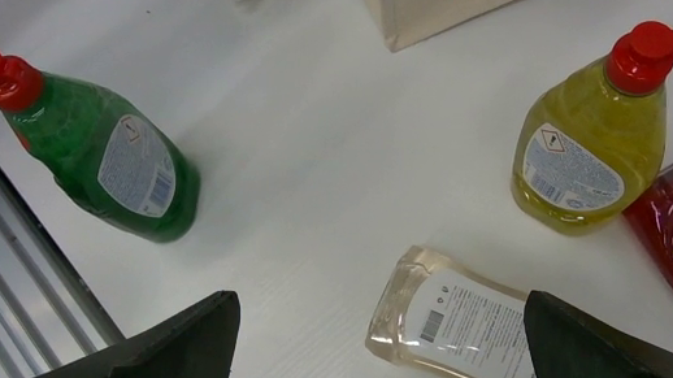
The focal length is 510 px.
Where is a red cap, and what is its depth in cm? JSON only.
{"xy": [642, 57], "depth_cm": 23.9}
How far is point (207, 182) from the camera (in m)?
0.466
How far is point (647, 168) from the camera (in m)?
0.309
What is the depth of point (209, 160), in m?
0.472
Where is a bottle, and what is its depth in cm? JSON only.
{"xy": [111, 160], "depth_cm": 34.7}
